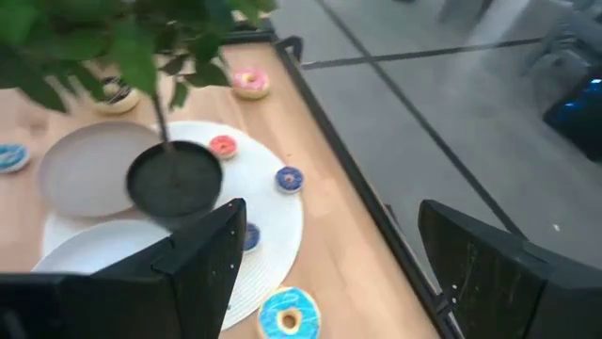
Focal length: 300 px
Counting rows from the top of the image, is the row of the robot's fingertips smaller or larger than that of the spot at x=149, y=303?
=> Smaller
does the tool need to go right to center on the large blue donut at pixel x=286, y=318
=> No
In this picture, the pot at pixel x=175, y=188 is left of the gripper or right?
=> Left
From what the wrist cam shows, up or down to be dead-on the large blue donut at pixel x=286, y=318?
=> Down
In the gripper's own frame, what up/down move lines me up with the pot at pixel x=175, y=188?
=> Down by 10.9 cm
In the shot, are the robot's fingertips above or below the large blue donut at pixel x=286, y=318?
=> Above
